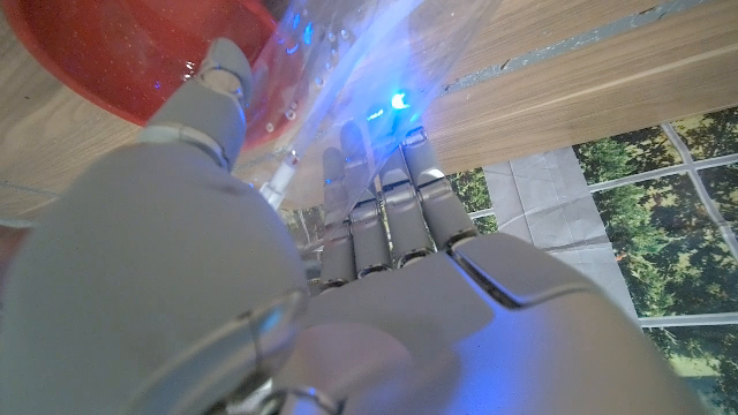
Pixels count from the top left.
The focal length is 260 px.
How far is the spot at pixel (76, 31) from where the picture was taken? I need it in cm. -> Roughly 17.2 centimetres
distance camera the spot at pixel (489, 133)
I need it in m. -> Roughly 0.397 metres
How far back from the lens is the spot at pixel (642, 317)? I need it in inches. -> Roughly 14.9 inches
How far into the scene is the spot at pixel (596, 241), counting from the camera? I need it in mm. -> Roughly 420 millimetres
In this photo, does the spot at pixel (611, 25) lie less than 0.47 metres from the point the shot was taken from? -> Yes
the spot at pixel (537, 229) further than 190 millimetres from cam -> Yes
